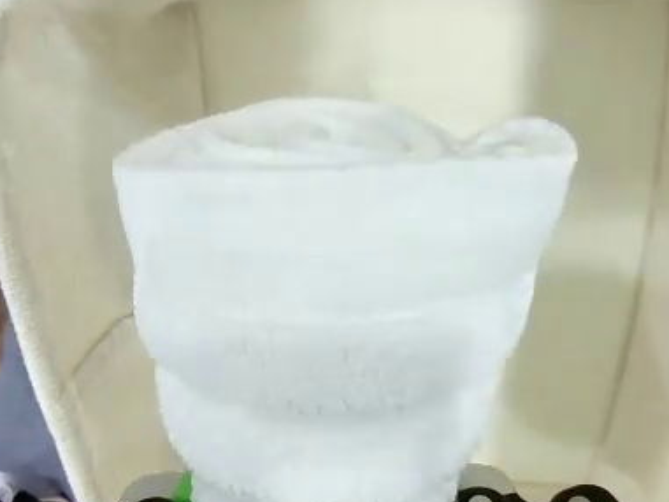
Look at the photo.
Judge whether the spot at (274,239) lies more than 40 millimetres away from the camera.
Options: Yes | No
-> Yes
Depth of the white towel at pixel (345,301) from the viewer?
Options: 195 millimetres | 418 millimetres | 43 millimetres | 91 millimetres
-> 91 millimetres
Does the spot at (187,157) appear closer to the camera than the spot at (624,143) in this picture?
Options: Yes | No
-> Yes
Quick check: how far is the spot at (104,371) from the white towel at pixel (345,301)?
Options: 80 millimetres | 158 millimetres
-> 158 millimetres
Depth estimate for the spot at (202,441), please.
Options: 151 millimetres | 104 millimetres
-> 104 millimetres
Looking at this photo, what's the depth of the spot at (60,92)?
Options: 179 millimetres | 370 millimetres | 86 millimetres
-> 179 millimetres
